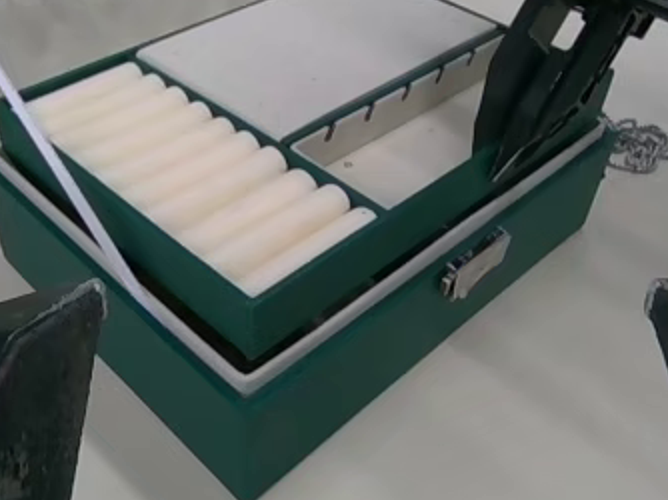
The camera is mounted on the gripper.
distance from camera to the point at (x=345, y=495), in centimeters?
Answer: Somewhere near 27.4 centimeters.
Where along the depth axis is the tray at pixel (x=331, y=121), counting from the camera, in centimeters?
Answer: I'd say 30.3 centimeters.
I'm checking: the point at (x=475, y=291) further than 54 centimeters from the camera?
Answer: nope
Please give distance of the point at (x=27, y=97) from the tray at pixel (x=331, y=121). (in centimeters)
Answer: Somewhere around 12.5 centimeters.
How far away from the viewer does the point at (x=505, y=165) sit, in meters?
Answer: Close to 0.298 meters.
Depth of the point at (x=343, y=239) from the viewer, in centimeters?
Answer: 25.4 centimeters from the camera.
